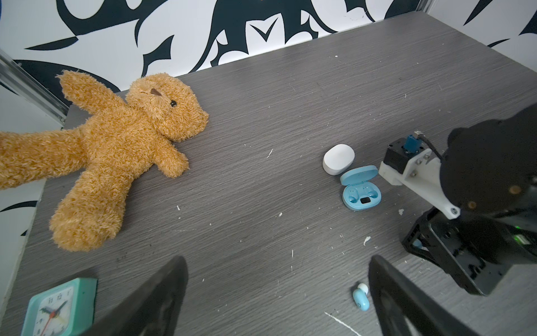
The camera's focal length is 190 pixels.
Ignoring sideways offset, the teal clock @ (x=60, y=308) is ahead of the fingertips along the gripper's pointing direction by 7.7cm.
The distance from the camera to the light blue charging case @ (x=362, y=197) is 30.0cm.
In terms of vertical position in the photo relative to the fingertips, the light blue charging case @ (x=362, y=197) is further up.
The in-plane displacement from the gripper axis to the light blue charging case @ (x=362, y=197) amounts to 14.2cm right and 9.7cm down.
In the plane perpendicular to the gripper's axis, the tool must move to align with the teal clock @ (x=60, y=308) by 27.0cm left and 17.6cm down.
